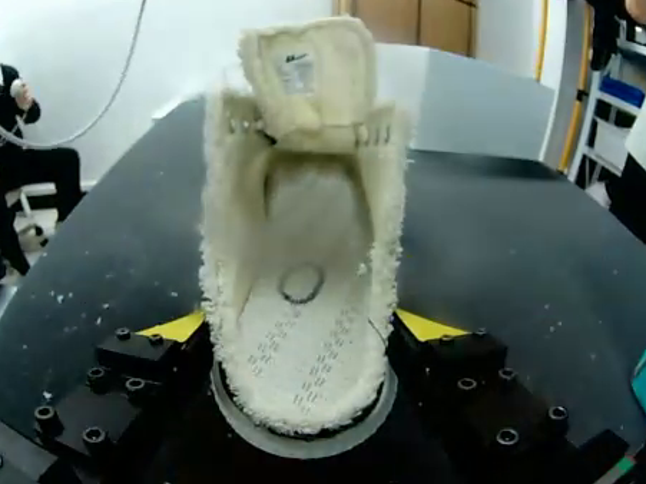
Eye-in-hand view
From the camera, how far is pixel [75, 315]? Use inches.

4.9 in

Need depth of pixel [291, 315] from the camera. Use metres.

0.119 m

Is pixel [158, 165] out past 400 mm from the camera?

No

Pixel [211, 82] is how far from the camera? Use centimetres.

131.4 cm

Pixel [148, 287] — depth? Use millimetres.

153 mm

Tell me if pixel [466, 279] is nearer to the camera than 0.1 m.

No

